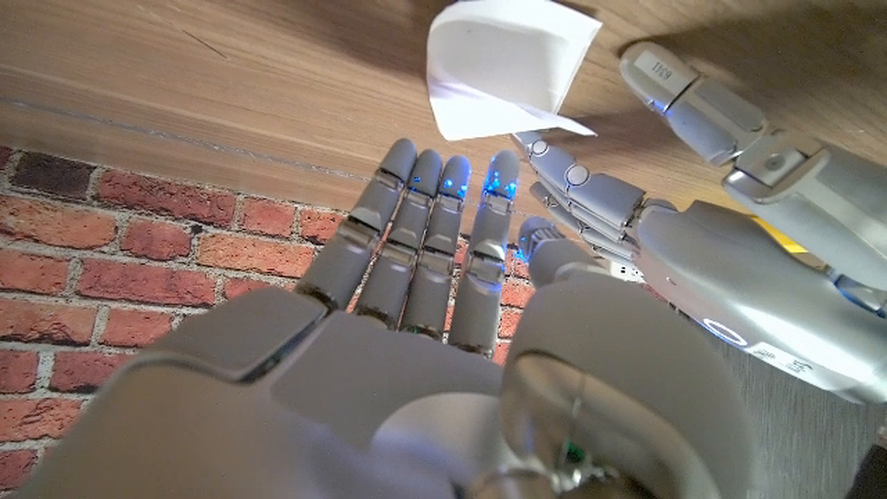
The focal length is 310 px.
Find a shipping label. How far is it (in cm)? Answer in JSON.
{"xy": [507, 60], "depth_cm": 15.1}
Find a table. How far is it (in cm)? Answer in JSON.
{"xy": [208, 69], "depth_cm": 19.3}
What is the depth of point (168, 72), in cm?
20.2
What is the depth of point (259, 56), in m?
0.17
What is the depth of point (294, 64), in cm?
17.6
